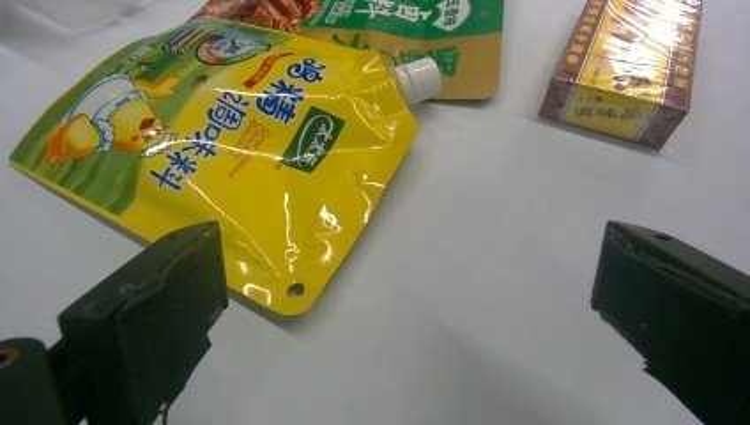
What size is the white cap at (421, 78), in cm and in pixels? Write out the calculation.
True size ≈ 2.1 cm
Opposite edges: (401, 87), (438, 72)
Size in pixels = √((438 − 401)² + (87 − 72)²) = 40 px
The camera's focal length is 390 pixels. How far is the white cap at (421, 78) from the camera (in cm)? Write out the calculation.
Distance = focal length × true size ÷ size in pixels = 390 × 2.1 ÷ 40 = 20.5 cm
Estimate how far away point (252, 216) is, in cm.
16.1
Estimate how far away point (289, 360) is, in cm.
13.7
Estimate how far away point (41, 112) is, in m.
0.237
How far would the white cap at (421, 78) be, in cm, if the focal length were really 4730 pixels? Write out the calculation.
Distance = focal length × true size ÷ size in pixels = 4730 × 2.1 ÷ 40 = 248.3 cm
